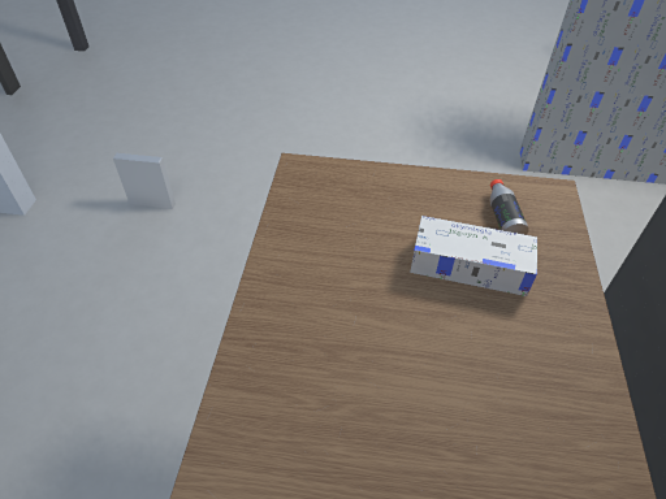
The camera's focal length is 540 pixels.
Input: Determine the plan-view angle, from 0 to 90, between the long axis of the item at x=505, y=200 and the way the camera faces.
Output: roughly 4°
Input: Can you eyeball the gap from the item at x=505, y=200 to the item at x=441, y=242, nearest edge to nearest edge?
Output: roughly 39 millimetres
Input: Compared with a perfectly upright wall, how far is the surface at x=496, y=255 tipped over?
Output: roughly 90°
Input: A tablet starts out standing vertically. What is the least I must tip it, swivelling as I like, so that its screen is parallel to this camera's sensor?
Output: roughly 48°
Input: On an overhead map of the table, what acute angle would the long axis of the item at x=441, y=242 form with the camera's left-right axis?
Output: roughly 15°
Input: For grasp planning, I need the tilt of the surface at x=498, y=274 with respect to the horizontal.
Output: roughly 90°
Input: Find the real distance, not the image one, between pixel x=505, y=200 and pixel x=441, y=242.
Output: roughly 224 millimetres
